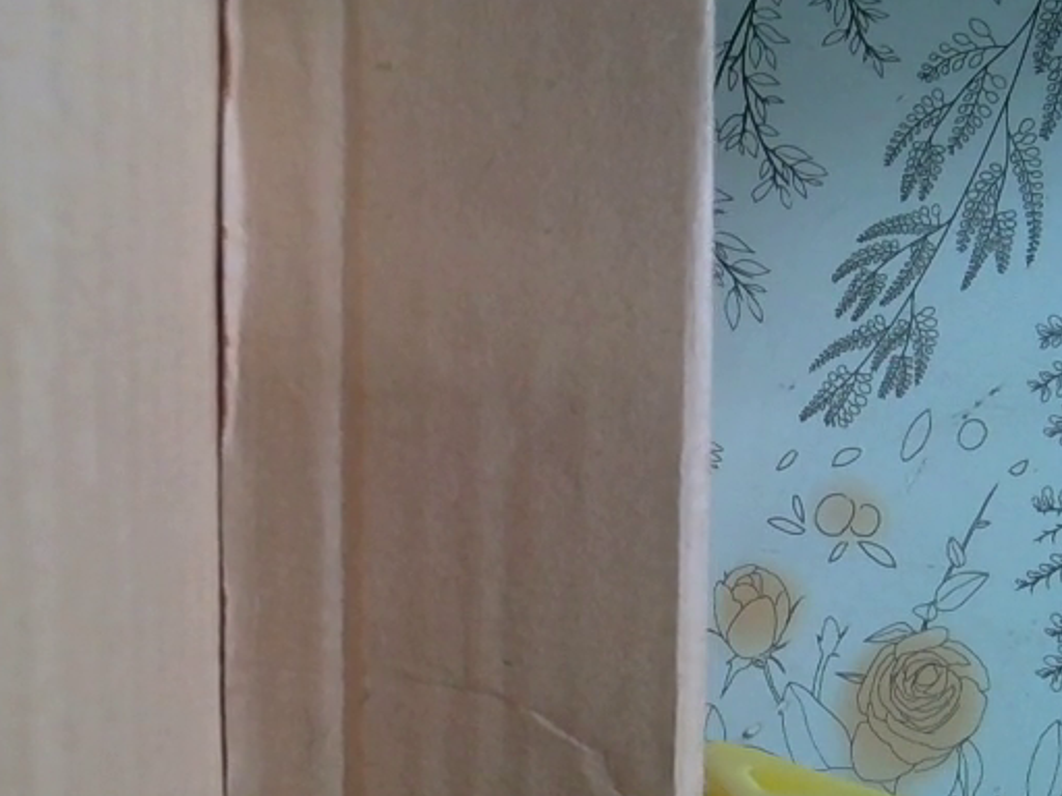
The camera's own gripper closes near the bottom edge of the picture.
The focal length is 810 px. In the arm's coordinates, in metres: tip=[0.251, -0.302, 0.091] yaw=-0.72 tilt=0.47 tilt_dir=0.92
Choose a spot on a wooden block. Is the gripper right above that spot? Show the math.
Wooden block: at (59, 117)
Where the gripper would land: (489, 788)
Error right in the picture ≈ -0.025 m
Error up in the picture ≈ 0.058 m
Picture right, in the arm's axes = (cos(yaw), sin(yaw)) = (cos(-0.72), sin(-0.72)) = (0.752, -0.659)
Picture up, in the arm's axes = (-sin(yaw), cos(yaw)) = (0.659, 0.752)
Move = error right * picture right + error up * picture up = -0.025 * (0.752, -0.659) + 0.058 * (0.659, 0.752) = (0.019, 0.060) m
Target = tip + move = (0.251, -0.302) + (0.019, 0.060) = (0.270, -0.242) m
Distance to move = sqrt(0.019^2 + 0.060^2) = 0.063 m
Lined up (within 0.02 m)? 0.063 >= 0.02, so no
